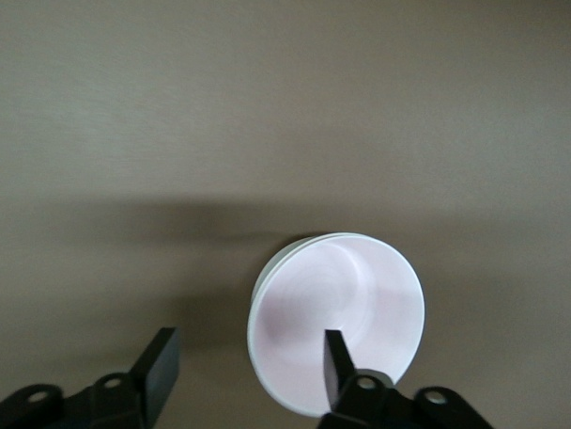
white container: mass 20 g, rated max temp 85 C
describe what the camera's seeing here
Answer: A round white cup or bowl with its open end facing the camera sits on a plain greyish-brown surface, with two black gripper fingers at the bottom of the frame.
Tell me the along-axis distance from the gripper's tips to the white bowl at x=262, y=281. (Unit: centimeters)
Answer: 6.8 cm
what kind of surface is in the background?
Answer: plain greyish-brown surface
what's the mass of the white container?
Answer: The white container's mass is 20 g.
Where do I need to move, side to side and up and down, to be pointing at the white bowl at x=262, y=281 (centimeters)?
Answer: right by 0.3 cm; up by 0.9 cm
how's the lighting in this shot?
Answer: It's fairly dim, with soft shadows across the surface.
